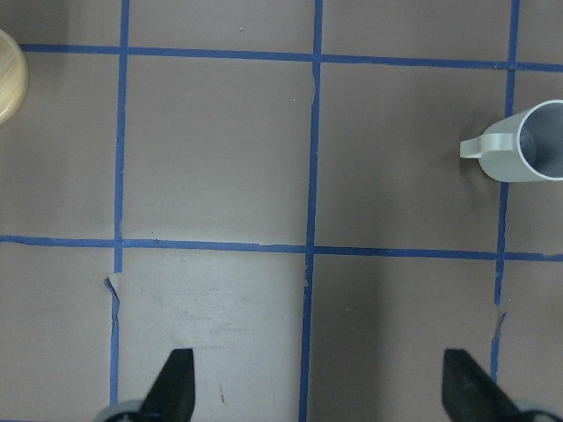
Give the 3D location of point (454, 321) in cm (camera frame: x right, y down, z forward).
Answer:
(21.7, 13.9, 52.0)

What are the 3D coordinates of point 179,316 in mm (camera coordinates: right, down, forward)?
(-134, 133, 520)

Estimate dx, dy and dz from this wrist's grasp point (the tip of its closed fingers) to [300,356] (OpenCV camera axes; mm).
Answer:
(9, 126, 361)

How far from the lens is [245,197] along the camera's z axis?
20.33 inches

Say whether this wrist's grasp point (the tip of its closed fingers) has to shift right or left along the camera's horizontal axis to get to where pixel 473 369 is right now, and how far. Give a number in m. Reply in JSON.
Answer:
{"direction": "right", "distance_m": 0.047}

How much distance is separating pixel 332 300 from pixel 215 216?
0.184m

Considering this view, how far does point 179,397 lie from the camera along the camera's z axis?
0.127 m

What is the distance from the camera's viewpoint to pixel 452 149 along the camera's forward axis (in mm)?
515

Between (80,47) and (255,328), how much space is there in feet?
1.368

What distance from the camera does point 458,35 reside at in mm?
511

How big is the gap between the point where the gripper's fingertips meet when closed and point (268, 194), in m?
0.366

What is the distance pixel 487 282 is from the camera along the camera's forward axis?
1.701ft

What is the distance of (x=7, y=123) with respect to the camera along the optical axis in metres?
0.513

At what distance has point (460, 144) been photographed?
51.5 cm

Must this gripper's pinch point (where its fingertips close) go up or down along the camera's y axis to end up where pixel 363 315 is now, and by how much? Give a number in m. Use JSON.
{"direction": "down", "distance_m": 0.073}

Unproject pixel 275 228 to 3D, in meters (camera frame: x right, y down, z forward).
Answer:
(-0.010, 0.020, 0.517)

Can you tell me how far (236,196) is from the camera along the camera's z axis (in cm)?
51.6

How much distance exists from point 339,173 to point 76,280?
0.360 metres

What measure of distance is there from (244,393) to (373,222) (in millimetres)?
273

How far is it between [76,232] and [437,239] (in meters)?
0.457

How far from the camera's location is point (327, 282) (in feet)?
1.702

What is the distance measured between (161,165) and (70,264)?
6.71 inches
